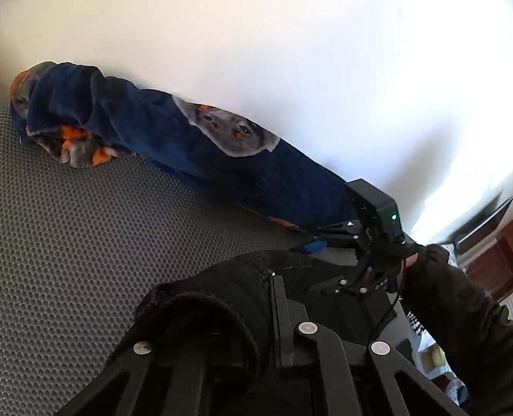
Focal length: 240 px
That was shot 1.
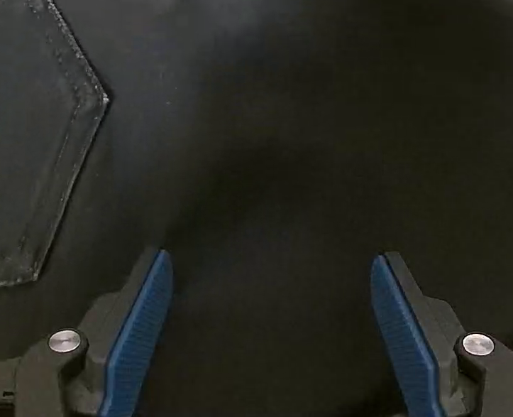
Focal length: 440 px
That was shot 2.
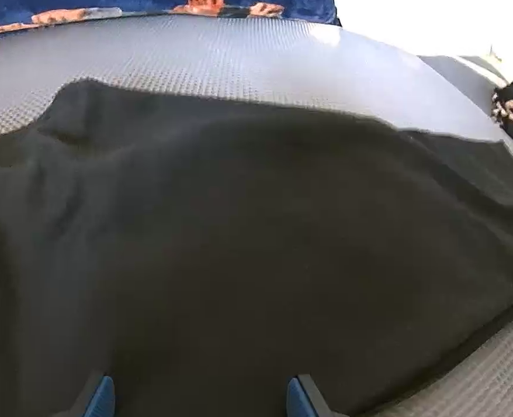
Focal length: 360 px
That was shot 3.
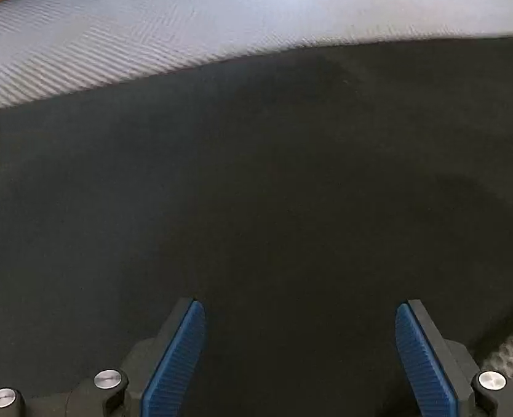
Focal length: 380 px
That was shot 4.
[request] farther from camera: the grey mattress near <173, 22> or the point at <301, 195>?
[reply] The grey mattress near <173, 22>
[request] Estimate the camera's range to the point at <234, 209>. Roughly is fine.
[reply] 15 cm
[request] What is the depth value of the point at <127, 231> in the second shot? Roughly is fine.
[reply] 12 cm
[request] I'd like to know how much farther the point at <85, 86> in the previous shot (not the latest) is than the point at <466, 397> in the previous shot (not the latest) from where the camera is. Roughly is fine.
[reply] 6 cm
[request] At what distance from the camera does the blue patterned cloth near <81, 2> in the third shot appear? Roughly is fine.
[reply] 35 cm
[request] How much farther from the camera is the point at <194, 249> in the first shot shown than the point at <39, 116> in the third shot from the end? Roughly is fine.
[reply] 14 cm
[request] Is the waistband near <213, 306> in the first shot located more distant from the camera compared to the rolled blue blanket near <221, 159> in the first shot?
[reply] No
